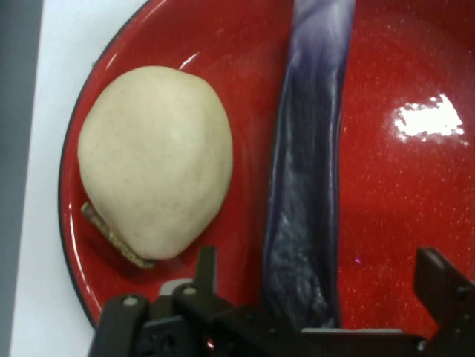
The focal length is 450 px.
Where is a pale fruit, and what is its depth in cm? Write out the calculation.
Pixel: (154, 161)
Opposite edges: (93, 221), (217, 96)
Apparent span = √((217 - 93)² + (221 - 96)²) = 176 px
Physical span ≈ 8.2 cm
Distance = focal length × physical span / apparent span = 450 × 8.2 / 176 = 21.0 cm
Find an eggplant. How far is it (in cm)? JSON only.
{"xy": [309, 186], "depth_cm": 22.0}
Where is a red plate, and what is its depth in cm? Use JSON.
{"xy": [408, 186], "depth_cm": 22.8}
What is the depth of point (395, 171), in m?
0.230
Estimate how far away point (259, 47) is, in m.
0.255
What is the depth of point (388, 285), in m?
0.222
